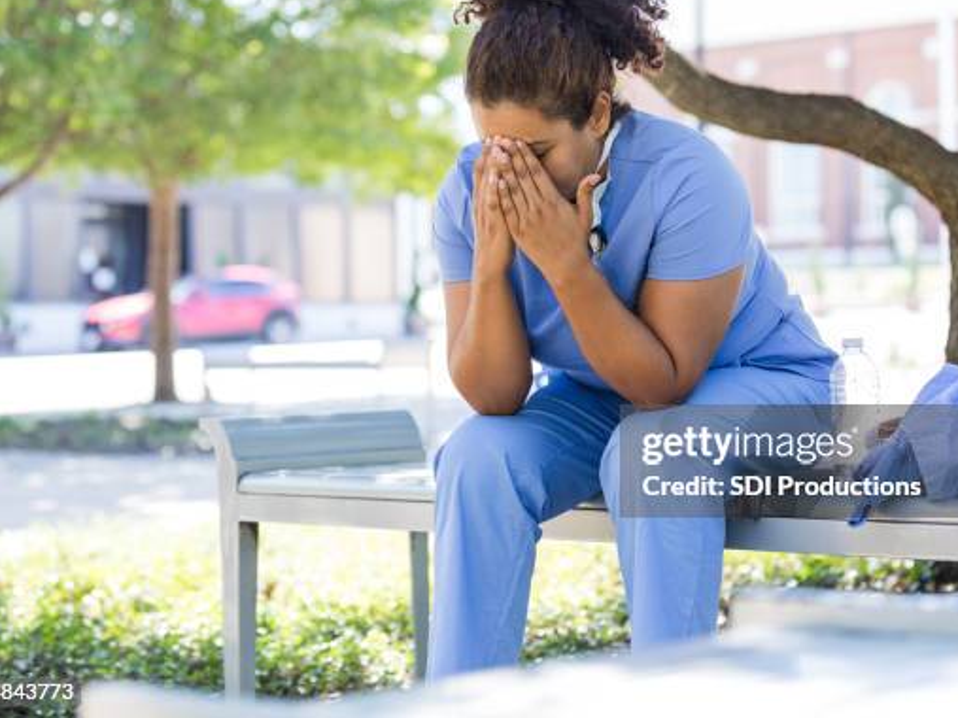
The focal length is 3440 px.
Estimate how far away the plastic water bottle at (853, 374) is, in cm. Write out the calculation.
Edge pixels: (856, 336), (856, 404)
Real size ≈ 12.5 cm
Size in pixels = 404 - 336 = 68 px
Depth = focal length * real size / size in pixels = 3440 * 12.5 / 68 = 632.4 cm
